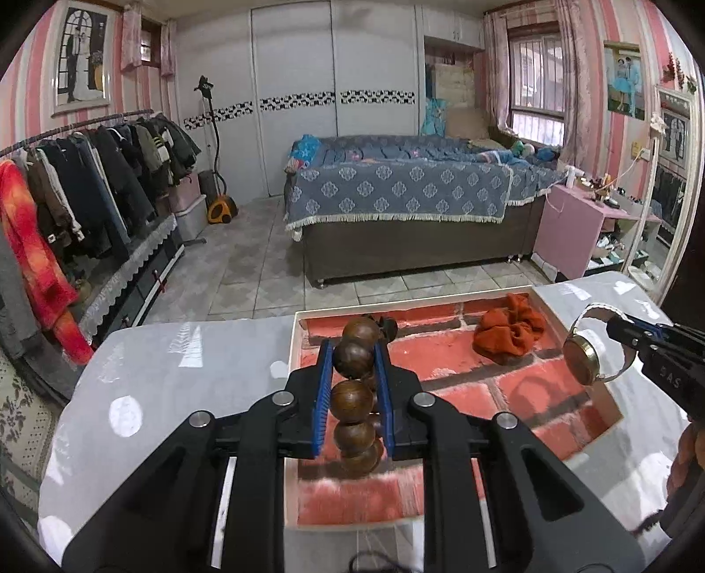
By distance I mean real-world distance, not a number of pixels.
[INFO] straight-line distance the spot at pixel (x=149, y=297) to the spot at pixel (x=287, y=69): 2.73 meters
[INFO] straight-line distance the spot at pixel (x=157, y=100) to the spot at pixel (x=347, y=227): 2.77 meters
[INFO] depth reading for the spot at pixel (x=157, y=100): 1.91 meters
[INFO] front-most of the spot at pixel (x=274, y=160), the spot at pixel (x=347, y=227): the spot at pixel (x=347, y=227)
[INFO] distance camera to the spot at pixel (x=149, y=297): 1.53 meters
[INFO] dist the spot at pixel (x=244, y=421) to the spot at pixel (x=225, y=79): 3.52 meters
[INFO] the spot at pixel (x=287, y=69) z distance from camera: 2.35 meters
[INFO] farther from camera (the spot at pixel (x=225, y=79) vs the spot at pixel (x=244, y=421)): the spot at pixel (x=225, y=79)
